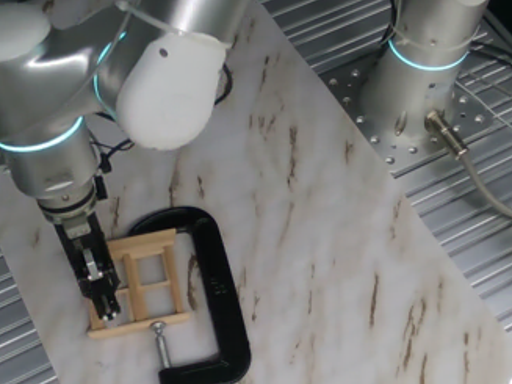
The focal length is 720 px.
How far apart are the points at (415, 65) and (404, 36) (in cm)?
4.8
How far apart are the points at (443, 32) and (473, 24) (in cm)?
4.6
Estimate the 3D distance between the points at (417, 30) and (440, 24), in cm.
3.8
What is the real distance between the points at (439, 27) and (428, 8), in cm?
3.3
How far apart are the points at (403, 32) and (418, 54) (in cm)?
4.0
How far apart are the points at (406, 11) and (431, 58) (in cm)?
8.1
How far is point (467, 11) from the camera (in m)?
0.979
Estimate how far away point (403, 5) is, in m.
1.025
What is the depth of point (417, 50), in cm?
105.3
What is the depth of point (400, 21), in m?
1.045
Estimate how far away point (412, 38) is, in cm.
104.0
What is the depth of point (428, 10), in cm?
98.7
